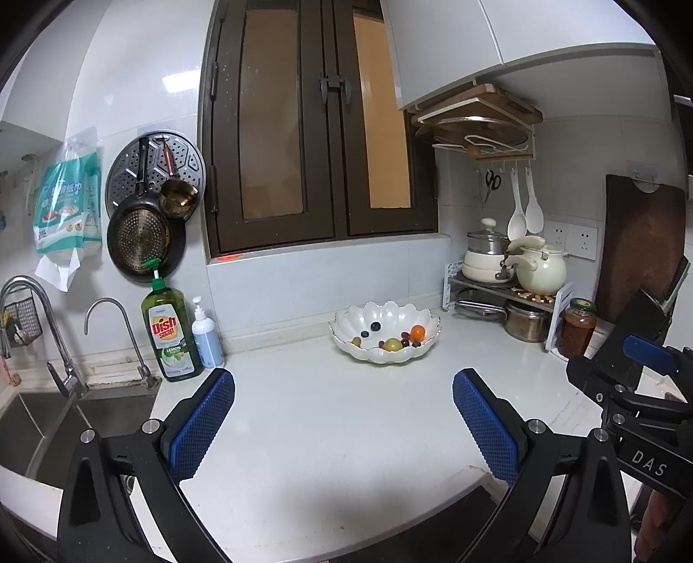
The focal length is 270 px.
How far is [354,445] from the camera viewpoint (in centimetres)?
38.2

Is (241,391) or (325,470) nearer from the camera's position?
(325,470)

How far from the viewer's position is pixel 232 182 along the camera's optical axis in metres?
0.644

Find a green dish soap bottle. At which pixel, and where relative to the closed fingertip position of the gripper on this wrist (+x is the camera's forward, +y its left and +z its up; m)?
(170, 333), offset (0.384, 0.397, -0.056)

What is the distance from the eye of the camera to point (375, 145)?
775 millimetres

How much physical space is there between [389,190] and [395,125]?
9.67 inches

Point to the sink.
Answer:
[43,416]

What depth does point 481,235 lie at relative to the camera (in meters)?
0.709

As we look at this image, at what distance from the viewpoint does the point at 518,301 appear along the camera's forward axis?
60.8cm

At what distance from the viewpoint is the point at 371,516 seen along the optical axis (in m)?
0.254

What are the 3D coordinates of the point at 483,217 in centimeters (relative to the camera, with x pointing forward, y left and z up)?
(78.7, -47.0, 25.6)

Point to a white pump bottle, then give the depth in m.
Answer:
[207, 338], 0.566 m

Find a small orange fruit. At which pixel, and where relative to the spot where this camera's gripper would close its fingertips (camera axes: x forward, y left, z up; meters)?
(418, 331), offset (0.535, -0.191, -0.063)

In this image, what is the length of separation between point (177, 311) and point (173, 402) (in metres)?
0.210

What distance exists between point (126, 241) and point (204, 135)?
0.354 meters

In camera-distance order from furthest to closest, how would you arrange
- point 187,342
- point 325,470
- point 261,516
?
1. point 187,342
2. point 325,470
3. point 261,516

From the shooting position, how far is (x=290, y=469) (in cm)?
33.6

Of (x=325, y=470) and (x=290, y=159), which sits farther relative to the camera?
(x=290, y=159)

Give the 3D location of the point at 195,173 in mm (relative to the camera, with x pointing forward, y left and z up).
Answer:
(534, 366, 294)

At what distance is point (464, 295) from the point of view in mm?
896

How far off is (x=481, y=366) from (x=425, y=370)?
0.140 meters

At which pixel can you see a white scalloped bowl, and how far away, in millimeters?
(381, 354), 557 millimeters
